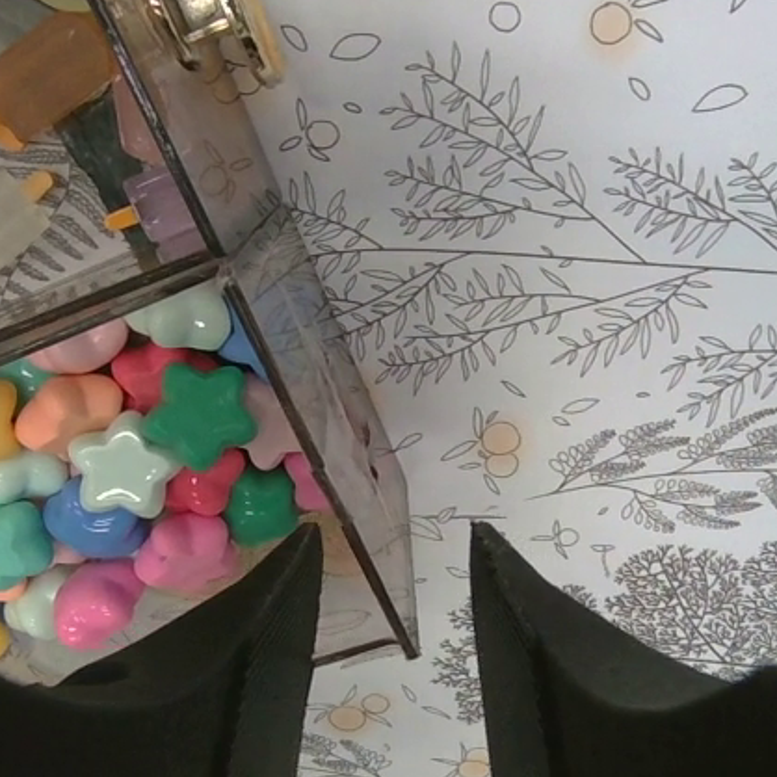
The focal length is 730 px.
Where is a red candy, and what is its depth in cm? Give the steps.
Location: (196, 491)
Opposite edges: (166, 507), (238, 476)
Size in pixels = √((238 - 166)² + (507 - 476)²) = 78 px
Physical size ≈ 1.8 cm
Depth = focal length · physical size / size in pixels = 730 · 1.8 / 78 = 16.8 cm
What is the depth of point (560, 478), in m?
0.20
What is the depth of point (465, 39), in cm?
15.3
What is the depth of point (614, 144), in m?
0.16
